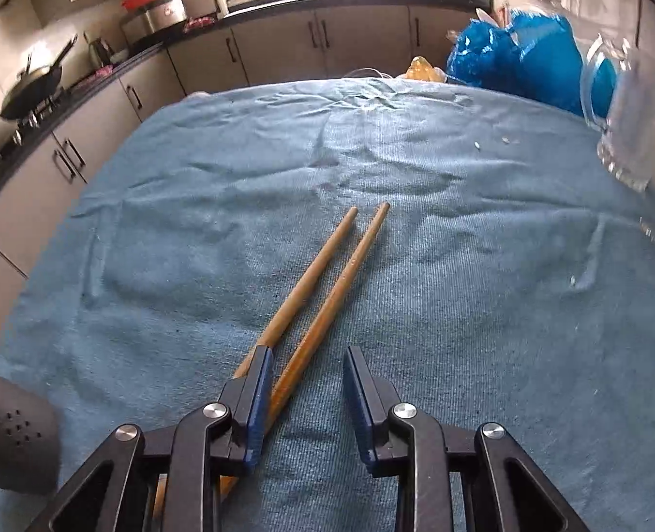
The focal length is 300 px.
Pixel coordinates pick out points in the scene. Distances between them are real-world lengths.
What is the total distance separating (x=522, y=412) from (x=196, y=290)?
7.39 inches

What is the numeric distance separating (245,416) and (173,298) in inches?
4.45

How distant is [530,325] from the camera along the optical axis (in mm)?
129

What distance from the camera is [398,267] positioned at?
0.158 m

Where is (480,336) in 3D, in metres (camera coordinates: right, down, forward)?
(0.077, 0.034, 0.131)

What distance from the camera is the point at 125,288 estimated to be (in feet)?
0.556

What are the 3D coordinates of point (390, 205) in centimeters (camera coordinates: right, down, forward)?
(4.0, -3.9, 18.5)

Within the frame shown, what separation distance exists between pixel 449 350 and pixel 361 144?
0.172m

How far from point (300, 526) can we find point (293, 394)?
0.063 m

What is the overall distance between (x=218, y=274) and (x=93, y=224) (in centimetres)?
17.4

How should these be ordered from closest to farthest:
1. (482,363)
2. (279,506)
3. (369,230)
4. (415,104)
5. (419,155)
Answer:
(279,506)
(482,363)
(369,230)
(419,155)
(415,104)

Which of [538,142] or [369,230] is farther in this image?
[538,142]

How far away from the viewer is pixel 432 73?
53.7cm

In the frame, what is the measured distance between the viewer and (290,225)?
18.4 cm

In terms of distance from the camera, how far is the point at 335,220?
7.15 inches

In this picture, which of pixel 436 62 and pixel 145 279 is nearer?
pixel 145 279

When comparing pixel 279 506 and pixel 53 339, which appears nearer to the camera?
pixel 279 506

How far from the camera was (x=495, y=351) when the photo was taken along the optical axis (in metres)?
0.125

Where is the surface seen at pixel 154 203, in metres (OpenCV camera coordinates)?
(-0.147, -0.055, 0.219)

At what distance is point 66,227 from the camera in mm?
227

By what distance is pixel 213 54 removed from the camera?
3.381 feet

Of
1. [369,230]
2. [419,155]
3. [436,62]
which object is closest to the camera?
[369,230]

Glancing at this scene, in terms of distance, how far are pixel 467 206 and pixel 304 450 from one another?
0.171 metres
